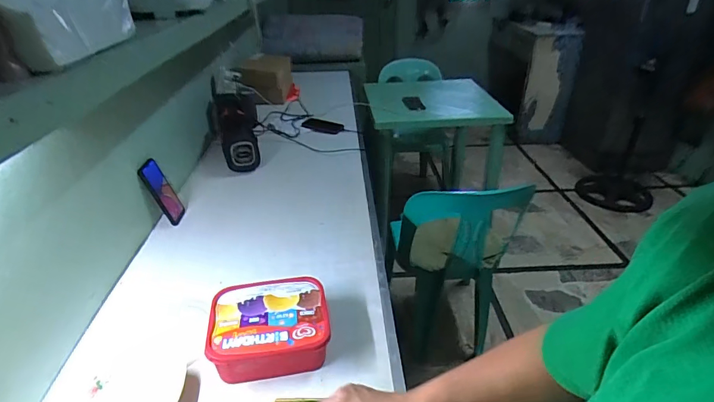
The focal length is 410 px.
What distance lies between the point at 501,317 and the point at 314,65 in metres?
1.547

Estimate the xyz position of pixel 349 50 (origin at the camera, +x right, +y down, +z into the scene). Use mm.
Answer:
(-40, -809, 2194)

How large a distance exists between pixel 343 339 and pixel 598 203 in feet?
6.652

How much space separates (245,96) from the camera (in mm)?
1717

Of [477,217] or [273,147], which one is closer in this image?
[477,217]

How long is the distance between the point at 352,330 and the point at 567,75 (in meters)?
2.409

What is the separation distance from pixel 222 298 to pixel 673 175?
2.642m

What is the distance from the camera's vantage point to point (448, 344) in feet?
5.408

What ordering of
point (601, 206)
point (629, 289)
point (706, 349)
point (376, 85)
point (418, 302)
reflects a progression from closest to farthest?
point (706, 349), point (629, 289), point (418, 302), point (376, 85), point (601, 206)

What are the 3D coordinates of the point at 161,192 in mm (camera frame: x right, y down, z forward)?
(-498, -20, 1042)

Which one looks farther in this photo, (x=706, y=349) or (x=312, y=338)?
(x=312, y=338)

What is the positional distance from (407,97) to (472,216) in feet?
2.943

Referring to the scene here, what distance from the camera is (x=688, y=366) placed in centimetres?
19.5

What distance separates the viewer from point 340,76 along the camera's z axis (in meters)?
2.107

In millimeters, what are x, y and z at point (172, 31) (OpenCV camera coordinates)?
(-389, -356, 861)

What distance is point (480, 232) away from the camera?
1.192 metres

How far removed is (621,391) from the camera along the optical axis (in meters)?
0.220

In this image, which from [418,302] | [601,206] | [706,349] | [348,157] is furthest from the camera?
[601,206]

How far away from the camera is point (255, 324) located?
677mm

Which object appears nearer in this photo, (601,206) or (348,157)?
(348,157)

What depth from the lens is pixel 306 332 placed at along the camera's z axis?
2.180ft

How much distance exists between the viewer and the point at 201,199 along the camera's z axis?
1.131m

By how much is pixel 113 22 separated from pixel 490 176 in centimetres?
147.3
